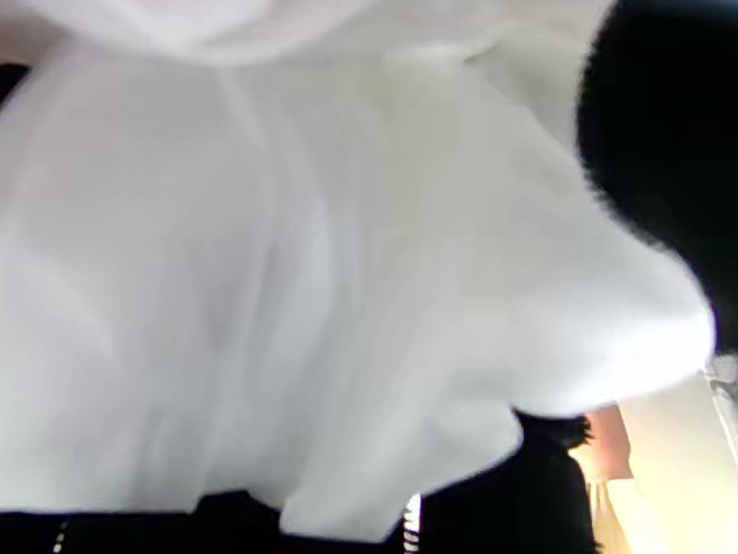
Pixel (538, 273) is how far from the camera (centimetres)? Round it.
Approximately 9 cm
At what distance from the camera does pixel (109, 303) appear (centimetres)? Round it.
Approximately 8 cm
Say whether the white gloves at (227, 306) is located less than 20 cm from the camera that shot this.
Yes
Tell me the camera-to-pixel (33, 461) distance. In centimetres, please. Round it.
Approximately 8 cm
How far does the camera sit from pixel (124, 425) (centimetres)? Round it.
Approximately 8 cm
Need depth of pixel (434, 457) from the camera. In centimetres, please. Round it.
Approximately 9 cm
